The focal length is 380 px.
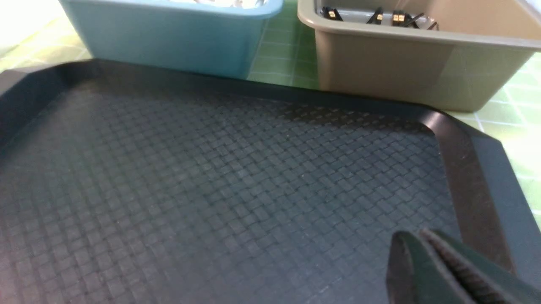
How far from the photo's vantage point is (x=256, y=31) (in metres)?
0.36

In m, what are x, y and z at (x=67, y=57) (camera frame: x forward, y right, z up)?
(0.428, -0.234, 0.113)

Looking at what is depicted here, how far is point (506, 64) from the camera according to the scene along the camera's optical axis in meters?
0.34

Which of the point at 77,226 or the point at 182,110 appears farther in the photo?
the point at 182,110

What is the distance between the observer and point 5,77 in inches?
13.34

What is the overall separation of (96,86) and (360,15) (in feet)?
1.26

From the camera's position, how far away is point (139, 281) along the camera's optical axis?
237 mm

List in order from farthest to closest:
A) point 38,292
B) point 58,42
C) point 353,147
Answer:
point 58,42, point 353,147, point 38,292

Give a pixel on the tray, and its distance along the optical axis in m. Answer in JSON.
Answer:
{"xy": [211, 168], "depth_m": 0.314}

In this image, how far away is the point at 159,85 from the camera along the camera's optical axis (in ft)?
1.29

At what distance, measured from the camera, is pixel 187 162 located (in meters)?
0.32

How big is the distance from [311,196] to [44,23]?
1.364 ft

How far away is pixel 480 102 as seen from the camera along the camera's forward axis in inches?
15.37

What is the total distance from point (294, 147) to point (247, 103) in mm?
77

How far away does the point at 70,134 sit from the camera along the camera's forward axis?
33.2 centimetres

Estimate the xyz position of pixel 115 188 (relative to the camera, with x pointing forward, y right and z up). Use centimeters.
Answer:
(29.1, -12.3, -2.2)

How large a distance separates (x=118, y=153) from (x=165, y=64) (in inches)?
4.86

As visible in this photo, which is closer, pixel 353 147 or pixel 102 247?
pixel 102 247
